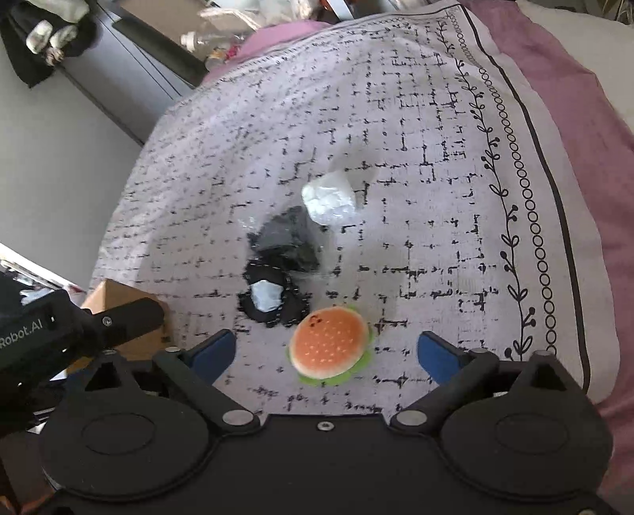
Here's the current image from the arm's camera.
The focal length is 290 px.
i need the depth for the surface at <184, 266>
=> about 0.338 meters
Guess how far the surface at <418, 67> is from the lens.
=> about 0.320 meters
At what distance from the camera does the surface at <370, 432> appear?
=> about 0.053 meters
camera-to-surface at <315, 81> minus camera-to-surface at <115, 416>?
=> about 0.339 meters
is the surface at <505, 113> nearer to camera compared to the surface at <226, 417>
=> no
